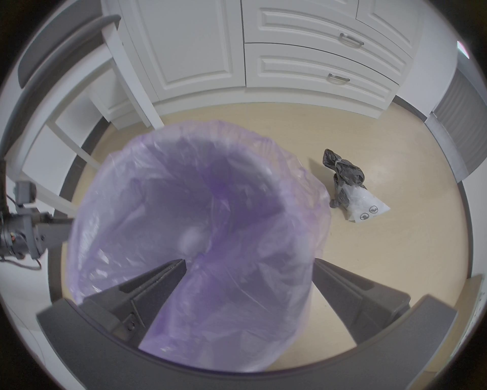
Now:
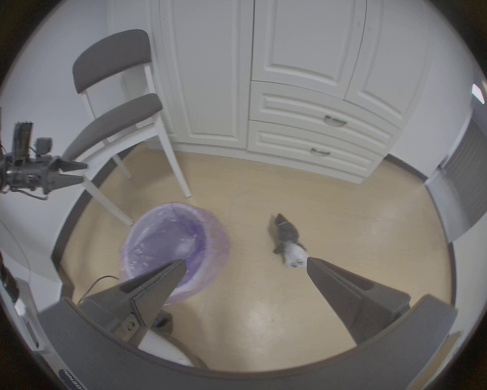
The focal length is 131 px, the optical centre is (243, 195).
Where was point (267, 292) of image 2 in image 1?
[337, 264]
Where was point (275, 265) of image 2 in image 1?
[336, 225]
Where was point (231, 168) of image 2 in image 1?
[230, 115]
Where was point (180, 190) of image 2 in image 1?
hidden
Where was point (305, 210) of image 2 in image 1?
[341, 147]
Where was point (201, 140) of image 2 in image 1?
[180, 89]
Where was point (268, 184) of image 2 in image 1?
[287, 124]
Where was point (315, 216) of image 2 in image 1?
[354, 153]
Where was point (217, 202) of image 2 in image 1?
hidden
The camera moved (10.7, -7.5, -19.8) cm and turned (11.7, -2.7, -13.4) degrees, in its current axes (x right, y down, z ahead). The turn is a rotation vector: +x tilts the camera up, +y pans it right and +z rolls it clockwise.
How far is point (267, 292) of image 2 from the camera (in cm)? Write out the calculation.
Match in image 1: (337, 264)
Lens distortion: too large to triangulate
Depth ~ 40.2 cm
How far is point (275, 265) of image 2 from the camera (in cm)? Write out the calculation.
Match in image 1: (336, 225)
Lens distortion: too large to triangulate
Depth ~ 46.0 cm
